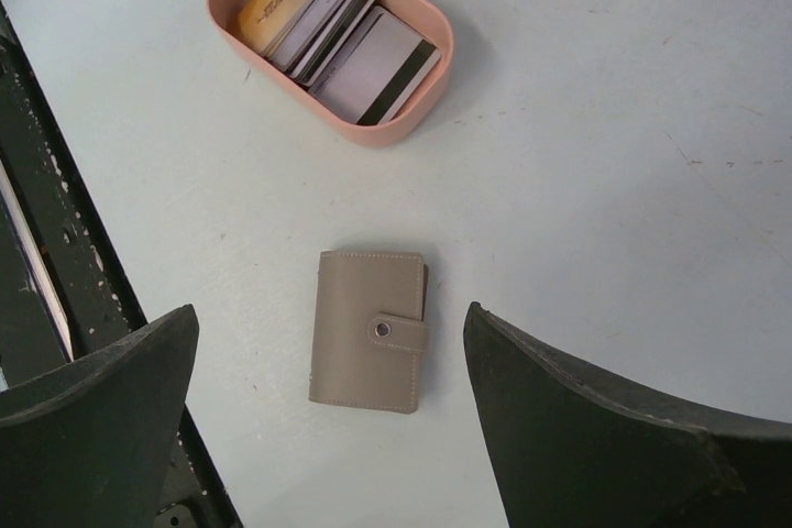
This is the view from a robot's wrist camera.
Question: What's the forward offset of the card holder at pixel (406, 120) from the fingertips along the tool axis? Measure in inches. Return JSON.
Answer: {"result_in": 7.7}

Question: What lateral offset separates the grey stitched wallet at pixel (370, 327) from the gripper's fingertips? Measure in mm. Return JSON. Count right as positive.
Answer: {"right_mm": 25}

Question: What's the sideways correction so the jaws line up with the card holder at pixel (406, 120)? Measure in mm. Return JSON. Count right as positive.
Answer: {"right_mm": 51}

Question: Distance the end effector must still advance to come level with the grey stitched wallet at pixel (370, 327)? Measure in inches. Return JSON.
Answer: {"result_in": 3.2}

